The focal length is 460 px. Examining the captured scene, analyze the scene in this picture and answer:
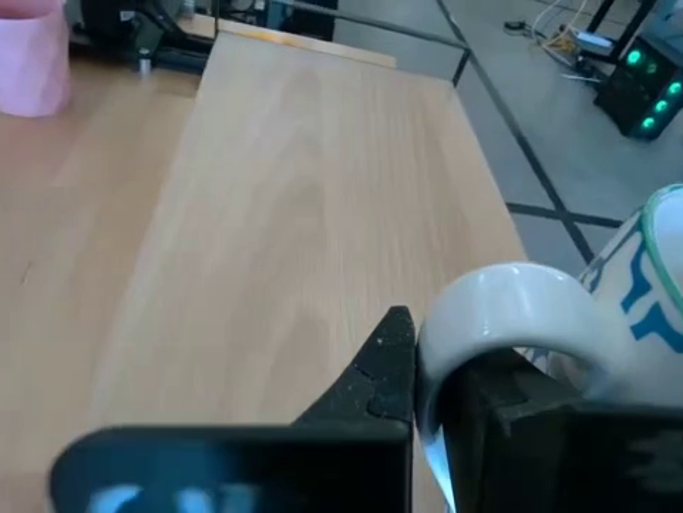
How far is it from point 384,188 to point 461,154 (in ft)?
0.264

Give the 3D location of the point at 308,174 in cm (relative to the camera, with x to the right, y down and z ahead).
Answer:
(-1.9, -4.6, 26.4)

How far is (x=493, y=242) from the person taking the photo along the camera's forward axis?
0.254m

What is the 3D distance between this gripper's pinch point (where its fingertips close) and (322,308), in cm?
9.4

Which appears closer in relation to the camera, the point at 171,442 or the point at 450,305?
the point at 171,442

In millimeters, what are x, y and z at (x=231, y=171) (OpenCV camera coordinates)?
(-58, -45, 250)

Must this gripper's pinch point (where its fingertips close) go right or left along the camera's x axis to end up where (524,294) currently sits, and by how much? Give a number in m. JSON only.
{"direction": "right", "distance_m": 0.018}

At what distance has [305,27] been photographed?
221.5 cm

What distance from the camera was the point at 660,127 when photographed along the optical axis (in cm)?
268.8

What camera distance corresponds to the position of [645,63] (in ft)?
8.910

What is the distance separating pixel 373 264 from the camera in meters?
0.224

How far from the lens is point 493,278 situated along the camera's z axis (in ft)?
0.292

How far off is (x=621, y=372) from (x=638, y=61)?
3.451 m

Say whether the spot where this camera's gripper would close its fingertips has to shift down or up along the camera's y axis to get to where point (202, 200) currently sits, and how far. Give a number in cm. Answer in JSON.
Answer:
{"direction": "up", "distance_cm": 4.6}

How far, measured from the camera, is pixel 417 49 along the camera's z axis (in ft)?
9.894

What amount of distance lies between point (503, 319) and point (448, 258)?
160 mm

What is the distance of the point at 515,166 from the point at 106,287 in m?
2.161

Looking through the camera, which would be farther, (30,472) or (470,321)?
(30,472)

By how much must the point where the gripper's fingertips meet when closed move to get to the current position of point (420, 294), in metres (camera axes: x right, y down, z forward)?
(0.022, -0.001, 0.108)

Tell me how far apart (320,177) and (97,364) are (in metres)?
0.198

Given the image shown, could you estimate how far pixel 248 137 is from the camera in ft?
0.904

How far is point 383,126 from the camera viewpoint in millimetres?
319

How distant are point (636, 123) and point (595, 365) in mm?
3231

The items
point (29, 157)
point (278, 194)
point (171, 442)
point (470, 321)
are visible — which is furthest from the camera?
point (29, 157)

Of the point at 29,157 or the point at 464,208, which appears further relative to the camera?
the point at 29,157

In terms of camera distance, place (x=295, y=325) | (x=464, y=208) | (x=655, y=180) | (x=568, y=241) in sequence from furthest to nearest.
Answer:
(x=655, y=180)
(x=568, y=241)
(x=464, y=208)
(x=295, y=325)

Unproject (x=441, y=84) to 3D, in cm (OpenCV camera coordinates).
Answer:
(8.6, -14.6, 39.2)
